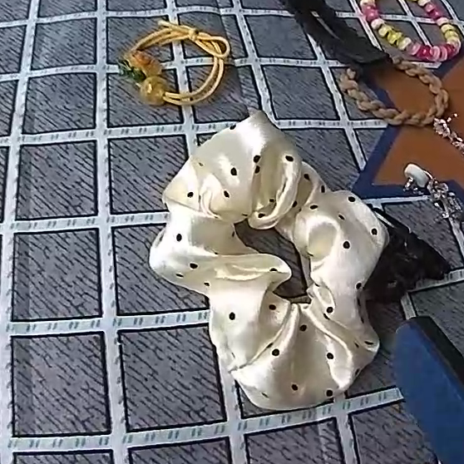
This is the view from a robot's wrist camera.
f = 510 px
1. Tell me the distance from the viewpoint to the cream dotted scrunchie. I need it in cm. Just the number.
15.6
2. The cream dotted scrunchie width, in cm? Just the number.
6.4
